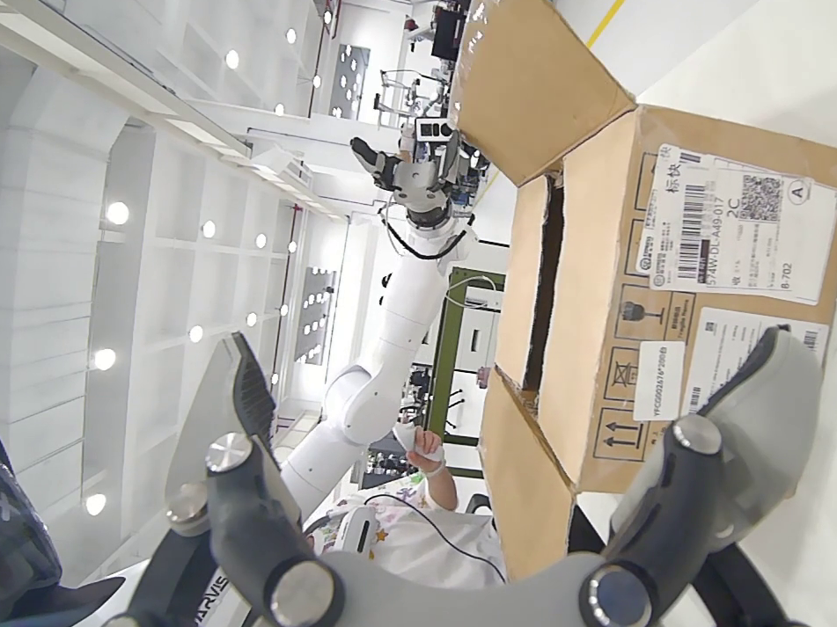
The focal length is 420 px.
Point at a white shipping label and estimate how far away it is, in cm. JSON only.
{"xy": [724, 227], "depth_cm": 25.7}
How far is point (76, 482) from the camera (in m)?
4.152
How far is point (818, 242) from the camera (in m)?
0.258
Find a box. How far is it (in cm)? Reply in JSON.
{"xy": [665, 236], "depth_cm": 25.1}
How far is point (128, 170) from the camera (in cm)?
465.1
